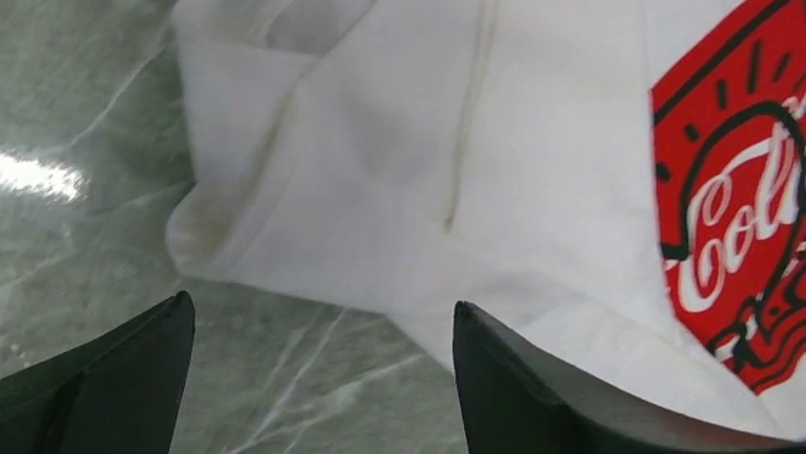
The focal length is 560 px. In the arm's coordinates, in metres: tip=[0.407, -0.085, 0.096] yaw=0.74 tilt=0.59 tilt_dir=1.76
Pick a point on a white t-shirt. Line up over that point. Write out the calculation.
White t-shirt: pixel (523, 108)
Going straight down, the gripper lands at: (262, 214)
Offset right in the image ~ 0.111 m
Offset up in the image ~ 0.037 m
Image right, in the arm's axes = (cos(yaw), sin(yaw)) = (cos(0.74), sin(0.74)) = (0.738, 0.674)
Image up, in the arm's axes = (-sin(yaw), cos(yaw)) = (-0.674, 0.738)
Move = offset right * image right + offset up * image up = 0.111 * (0.738, 0.674) + 0.037 * (-0.674, 0.738) = (0.057, 0.102) m
Target = tip + move = (0.407, -0.085) + (0.057, 0.102) = (0.464, 0.017) m
Distance to move = sqrt(0.057**2 + 0.102**2) = 0.117 m
Lined up before the move (within 0.02 m)? 0.117 >= 0.02, so no
